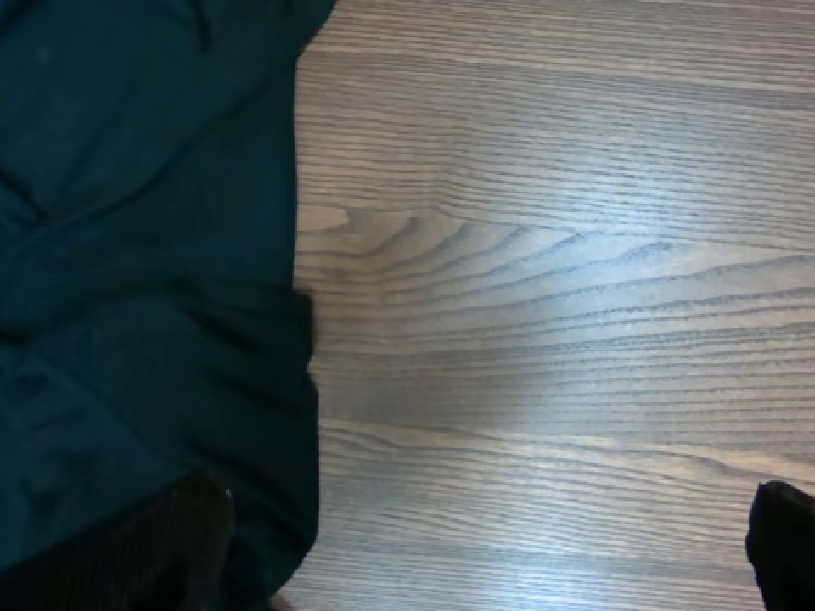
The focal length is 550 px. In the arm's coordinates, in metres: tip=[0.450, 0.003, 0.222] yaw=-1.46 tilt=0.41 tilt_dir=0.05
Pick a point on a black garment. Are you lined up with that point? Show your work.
Black garment: at (128, 323)
Spot straight below the gripper: (479, 345)
Gap right in the picture ≈ -0.192 m
Gap up in the picture ≈ 0.013 m
Picture right, in the arm's axes = (cos(yaw), sin(yaw)) = (cos(-1.46), sin(-1.46)) = (0.111, -0.994)
Picture up, in the arm's axes = (-sin(yaw), cos(yaw)) = (0.994, 0.111)
Move = gap right × picture right + gap up × picture up = -0.192 × (0.111, -0.994) + 0.013 × (0.994, 0.111) = (-0.008, 0.192) m
Goal = tip + move = (0.450, 0.003) + (-0.008, 0.192) = (0.442, 0.195) m
Distance to move = √((-0.008)² + 0.192²) = 0.192 m
Lined up (within 0.02 m)? 0.192 ≥ 0.02, so no
